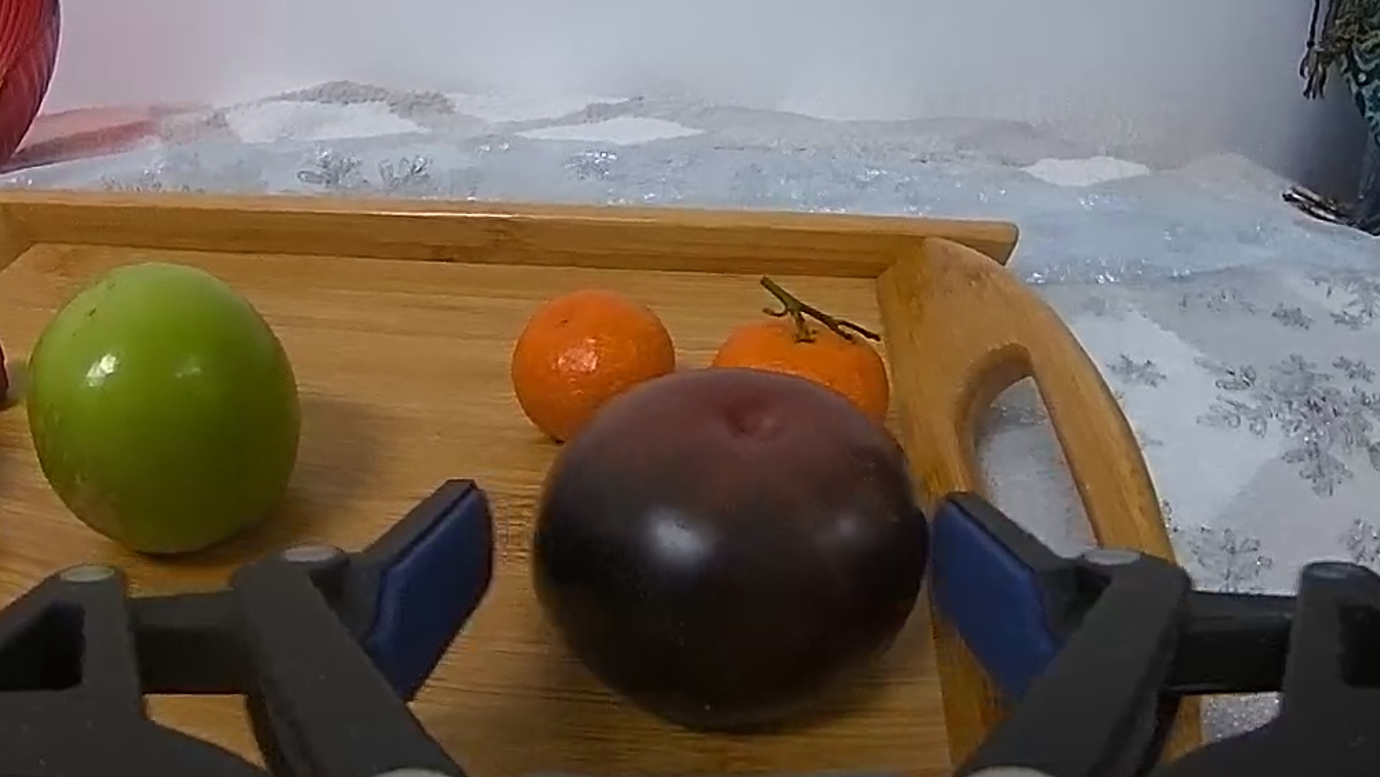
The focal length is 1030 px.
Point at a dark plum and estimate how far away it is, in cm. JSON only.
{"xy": [729, 548], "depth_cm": 13.6}
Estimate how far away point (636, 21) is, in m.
0.58
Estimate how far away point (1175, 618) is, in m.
0.08
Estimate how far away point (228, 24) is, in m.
0.59
